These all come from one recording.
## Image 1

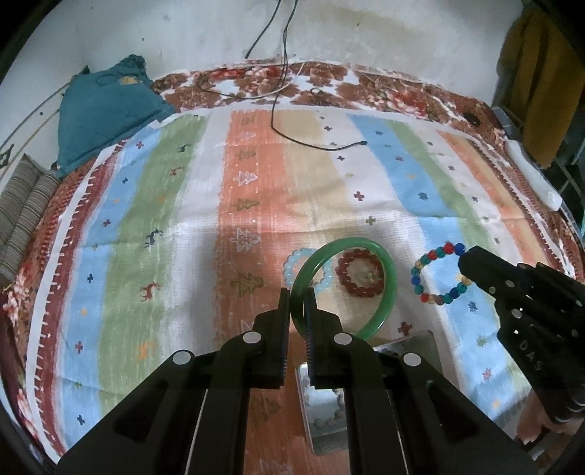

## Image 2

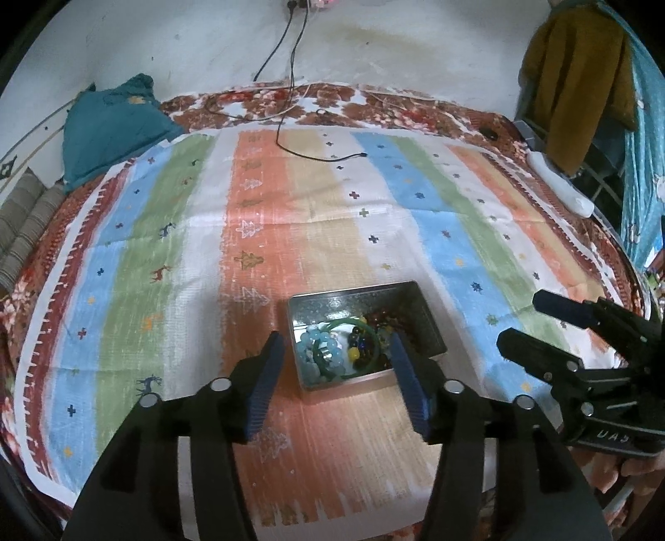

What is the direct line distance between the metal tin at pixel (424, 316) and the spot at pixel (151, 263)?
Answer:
About 37.3 cm, straight-line.
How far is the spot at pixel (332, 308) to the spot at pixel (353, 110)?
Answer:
Roughly 78.1 cm in a straight line.
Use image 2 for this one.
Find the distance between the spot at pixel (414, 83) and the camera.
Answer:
Depth: 85.0 cm.
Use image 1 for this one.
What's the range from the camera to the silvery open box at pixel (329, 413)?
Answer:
Its depth is about 18.7 cm.
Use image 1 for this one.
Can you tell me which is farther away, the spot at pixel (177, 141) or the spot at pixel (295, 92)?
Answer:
The spot at pixel (295, 92), by depth.
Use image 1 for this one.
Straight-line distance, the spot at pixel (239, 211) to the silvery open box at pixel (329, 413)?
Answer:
Best guess: 29.6 cm.
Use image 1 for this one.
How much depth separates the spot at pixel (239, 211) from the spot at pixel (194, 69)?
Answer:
Just about 30.7 cm.
